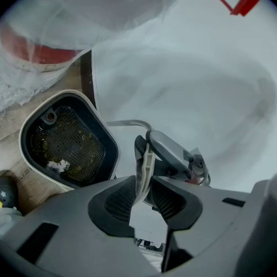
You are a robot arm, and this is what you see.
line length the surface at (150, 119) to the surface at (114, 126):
16.2 centimetres.
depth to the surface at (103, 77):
27.0 centimetres.
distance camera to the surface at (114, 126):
34.9 centimetres.
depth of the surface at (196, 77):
18.6 centimetres.
